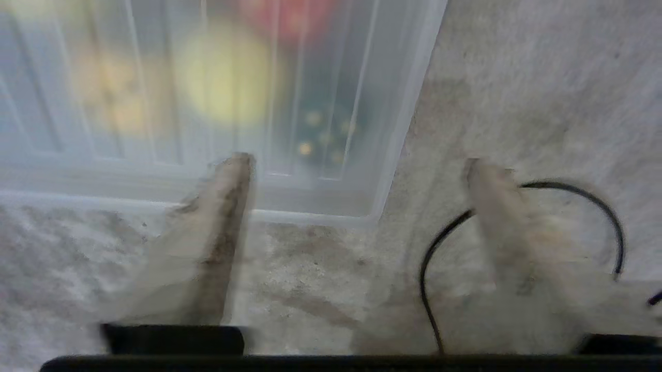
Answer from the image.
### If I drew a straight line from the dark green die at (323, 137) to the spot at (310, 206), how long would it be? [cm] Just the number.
7.1

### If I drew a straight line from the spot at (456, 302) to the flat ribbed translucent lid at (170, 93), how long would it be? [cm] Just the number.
38.7

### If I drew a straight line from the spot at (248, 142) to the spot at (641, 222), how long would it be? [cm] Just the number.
42.1

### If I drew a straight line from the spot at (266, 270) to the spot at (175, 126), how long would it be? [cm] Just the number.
17.2

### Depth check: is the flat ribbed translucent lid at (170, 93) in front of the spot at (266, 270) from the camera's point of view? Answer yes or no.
yes

